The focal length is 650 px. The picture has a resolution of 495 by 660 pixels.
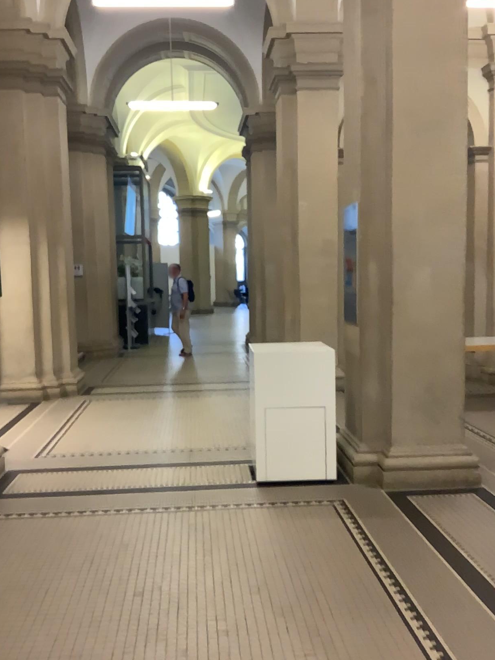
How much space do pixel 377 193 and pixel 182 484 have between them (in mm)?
2561

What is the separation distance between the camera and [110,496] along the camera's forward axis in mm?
4542

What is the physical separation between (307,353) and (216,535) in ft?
5.05

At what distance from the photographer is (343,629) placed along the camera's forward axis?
285 cm

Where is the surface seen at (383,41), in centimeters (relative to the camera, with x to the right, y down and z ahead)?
(96, -205, 462)

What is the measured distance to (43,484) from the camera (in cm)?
475

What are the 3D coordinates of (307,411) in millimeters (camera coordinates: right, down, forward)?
(436, 592, 4746)

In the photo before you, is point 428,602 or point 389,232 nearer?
point 428,602

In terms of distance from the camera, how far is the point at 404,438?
190 inches

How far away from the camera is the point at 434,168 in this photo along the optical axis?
182 inches

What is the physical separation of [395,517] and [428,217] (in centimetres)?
208

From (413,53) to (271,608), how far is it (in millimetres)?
3750

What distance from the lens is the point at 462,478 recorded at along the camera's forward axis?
471 centimetres

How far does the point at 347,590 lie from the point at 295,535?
701mm

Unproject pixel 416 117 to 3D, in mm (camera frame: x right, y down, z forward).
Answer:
(1188, -1494, 4583)

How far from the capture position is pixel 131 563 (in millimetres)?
3513

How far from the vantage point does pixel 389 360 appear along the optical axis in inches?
189

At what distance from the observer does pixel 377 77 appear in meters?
4.72

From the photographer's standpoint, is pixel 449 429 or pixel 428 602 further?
pixel 449 429

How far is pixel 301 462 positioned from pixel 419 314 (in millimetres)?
1375
